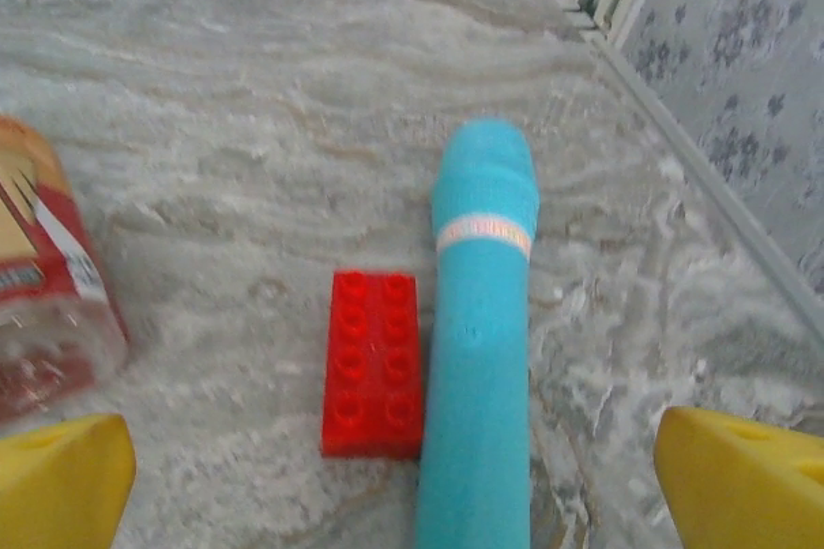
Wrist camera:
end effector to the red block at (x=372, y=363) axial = 7.3 cm
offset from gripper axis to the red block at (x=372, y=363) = 0.7 cm left, then 4.2 cm down
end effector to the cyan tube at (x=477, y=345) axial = 7.0 cm
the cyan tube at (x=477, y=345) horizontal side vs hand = right
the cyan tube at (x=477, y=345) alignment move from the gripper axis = 2.7 cm right, then 3.2 cm down
